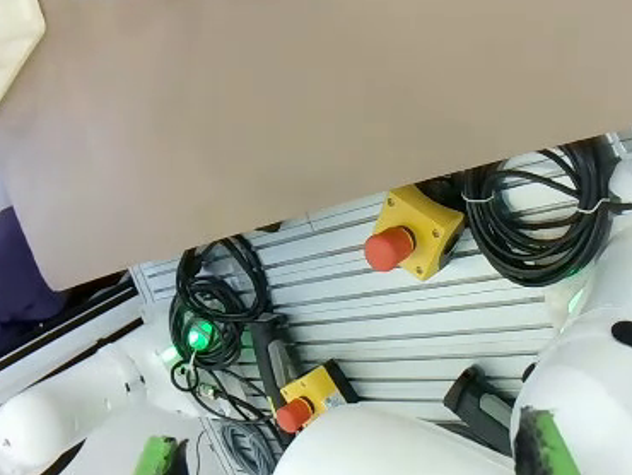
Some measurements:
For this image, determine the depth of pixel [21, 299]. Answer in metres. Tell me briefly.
Approximately 2.574 m.
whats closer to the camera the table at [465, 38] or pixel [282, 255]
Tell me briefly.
The table at [465, 38], it seems.
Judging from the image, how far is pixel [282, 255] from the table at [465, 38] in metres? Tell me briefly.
~0.485 m
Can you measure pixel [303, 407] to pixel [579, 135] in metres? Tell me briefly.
Just about 0.562 m.
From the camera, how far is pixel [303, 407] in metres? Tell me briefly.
Depth: 0.817 m.
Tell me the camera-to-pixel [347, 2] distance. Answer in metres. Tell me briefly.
Depth: 0.464 m.
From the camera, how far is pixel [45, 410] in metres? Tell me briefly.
Depth: 0.838 m.
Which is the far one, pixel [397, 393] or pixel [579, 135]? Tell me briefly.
It would be pixel [397, 393].
